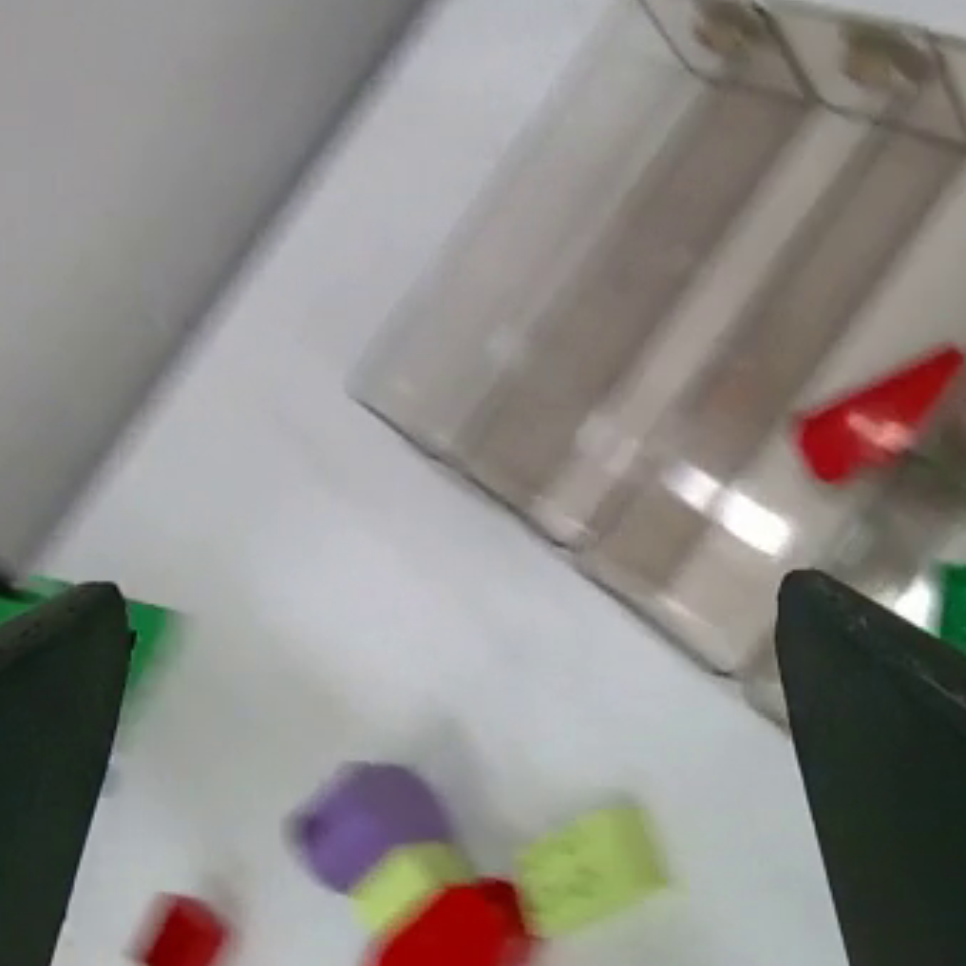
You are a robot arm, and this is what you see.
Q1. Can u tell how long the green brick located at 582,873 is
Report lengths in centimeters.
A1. 5 centimetres

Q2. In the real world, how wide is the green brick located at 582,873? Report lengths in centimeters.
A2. 3 centimetres

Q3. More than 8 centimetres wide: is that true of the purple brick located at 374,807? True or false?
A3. false

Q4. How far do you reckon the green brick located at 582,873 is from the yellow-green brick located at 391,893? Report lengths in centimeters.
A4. 7 centimetres

